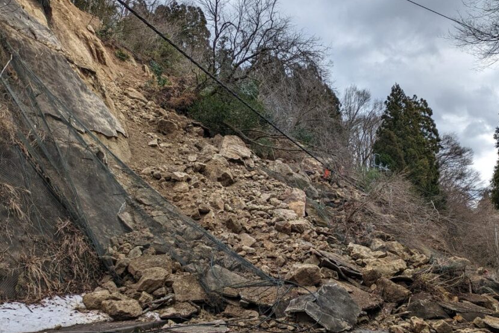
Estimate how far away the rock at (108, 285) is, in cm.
624.2
